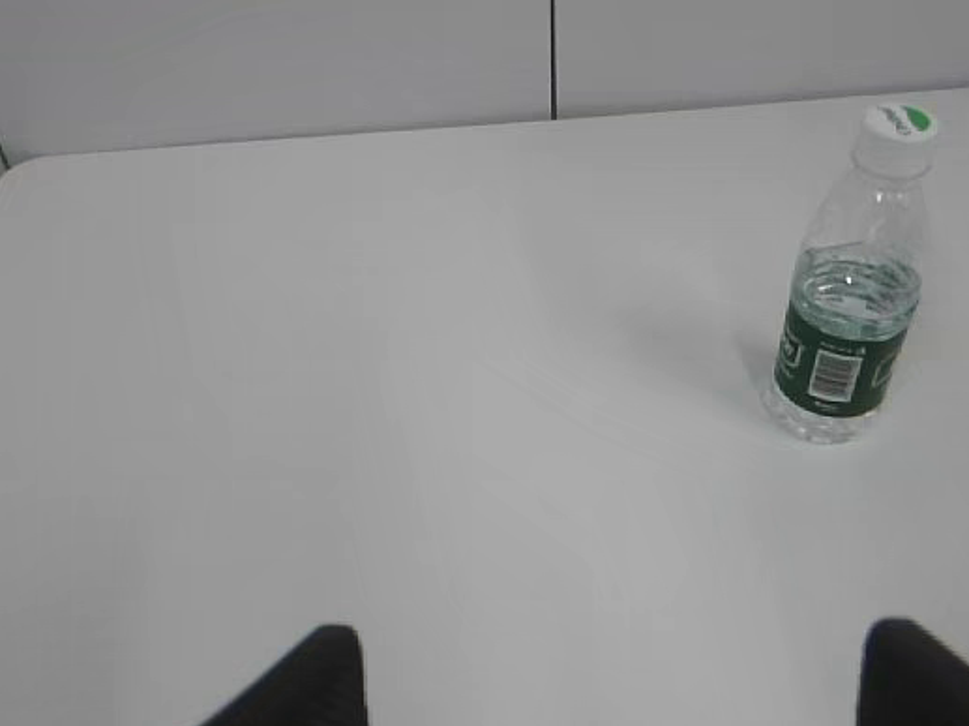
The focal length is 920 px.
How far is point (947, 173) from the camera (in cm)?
65.6
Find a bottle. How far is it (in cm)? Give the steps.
Location: (846, 310)
Edges: (821, 441), (898, 104)
Apparent span = sqrt((898 - 821)**2 + (441 - 104)**2) = 346 px
Real span ~ 16.7 cm
Distance from the camera = focal length * real span / apparent span = 920 * 16.7 / 346 = 44.4 cm
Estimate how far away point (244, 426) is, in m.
0.474
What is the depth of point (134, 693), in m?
0.373
